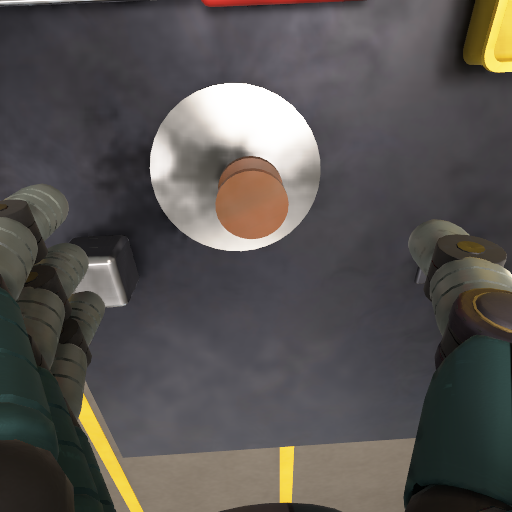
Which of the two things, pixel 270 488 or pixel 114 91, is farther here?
pixel 270 488

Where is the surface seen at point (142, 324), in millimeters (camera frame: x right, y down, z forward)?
(-165, 100, 469)

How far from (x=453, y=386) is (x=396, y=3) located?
33.0 cm

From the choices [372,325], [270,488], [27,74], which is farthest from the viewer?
[270,488]

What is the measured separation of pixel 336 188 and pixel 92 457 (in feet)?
1.089

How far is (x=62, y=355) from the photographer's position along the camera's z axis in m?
0.166

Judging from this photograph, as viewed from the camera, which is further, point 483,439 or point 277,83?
point 277,83

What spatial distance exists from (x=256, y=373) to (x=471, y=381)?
0.472m

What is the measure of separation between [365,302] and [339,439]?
1.174 ft

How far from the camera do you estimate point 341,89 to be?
32.0cm

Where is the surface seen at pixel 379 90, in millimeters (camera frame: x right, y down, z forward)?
(123, -165, 322)

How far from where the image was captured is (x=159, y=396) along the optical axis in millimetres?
557

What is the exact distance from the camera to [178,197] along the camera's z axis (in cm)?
34.9

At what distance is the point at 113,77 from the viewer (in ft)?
1.004

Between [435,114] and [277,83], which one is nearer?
[277,83]

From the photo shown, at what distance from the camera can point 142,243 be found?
400 millimetres

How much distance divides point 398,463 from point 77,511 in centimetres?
300.6

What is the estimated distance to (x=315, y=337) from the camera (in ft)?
1.638

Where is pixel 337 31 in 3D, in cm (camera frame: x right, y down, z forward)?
(7.4, -20.5, 29.5)

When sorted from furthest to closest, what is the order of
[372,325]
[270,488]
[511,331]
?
[270,488]
[372,325]
[511,331]

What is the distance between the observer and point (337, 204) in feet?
1.262

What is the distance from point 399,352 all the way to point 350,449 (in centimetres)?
219.2

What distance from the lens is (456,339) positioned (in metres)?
0.124
